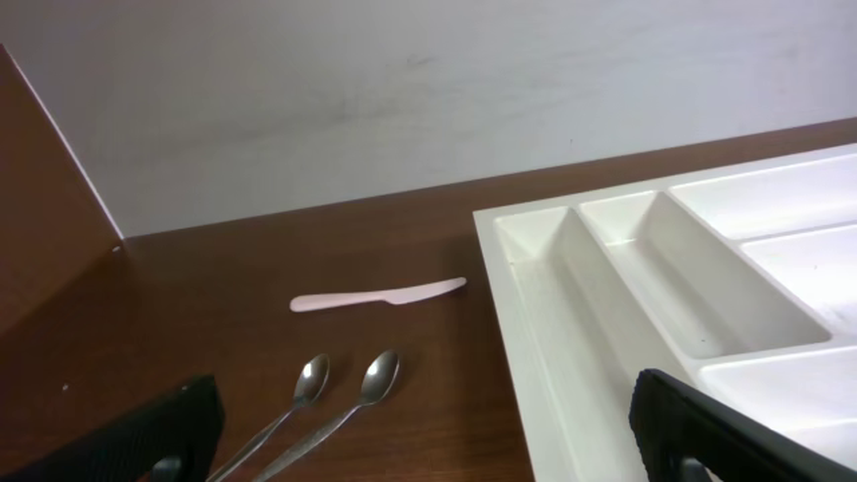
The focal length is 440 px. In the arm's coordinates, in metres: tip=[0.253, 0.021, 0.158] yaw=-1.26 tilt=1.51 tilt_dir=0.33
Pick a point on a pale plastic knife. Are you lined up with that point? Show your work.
Pale plastic knife: at (406, 295)
Going straight down, the gripper lands: below the image
Offset right in the image: about -0.054 m
Offset up in the image: about 0.265 m
Image right, in the arm's axes = (cos(yaw), sin(yaw)) = (cos(-1.26), sin(-1.26)) = (0.306, -0.952)
Image up, in the arm's axes = (-sin(yaw), cos(yaw)) = (0.952, 0.306)
Move = offset right * image right + offset up * image up = -0.054 * (0.306, -0.952) + 0.265 * (0.952, 0.306) = (0.236, 0.132) m
Target = tip + move = (0.253, 0.021) + (0.236, 0.132) = (0.489, 0.153) m
Length of the move = sqrt(0.236^2 + 0.132^2) = 0.270 m
Lined up (within 0.02 m)? 0.270 >= 0.02, so no
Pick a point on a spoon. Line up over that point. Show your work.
Spoon: at (382, 370)
Going straight down, the gripper lands: below the image
Offset right in the image: about -0.064 m
Offset up in the image: about 0.161 m
Image right, in the arm's axes = (cos(yaw), sin(yaw)) = (cos(-1.26), sin(-1.26)) = (0.306, -0.952)
Image up, in the arm's axes = (-sin(yaw), cos(yaw)) = (0.952, 0.306)
Move = offset right * image right + offset up * image up = -0.064 * (0.306, -0.952) + 0.161 * (0.952, 0.306) = (0.134, 0.110) m
Target = tip + move = (0.253, 0.021) + (0.134, 0.110) = (0.387, 0.131) m
Length of the move = sqrt(0.134^2 + 0.110^2) = 0.173 m
Lined up to begin with (within 0.02 m)? 0.173 >= 0.02, so no
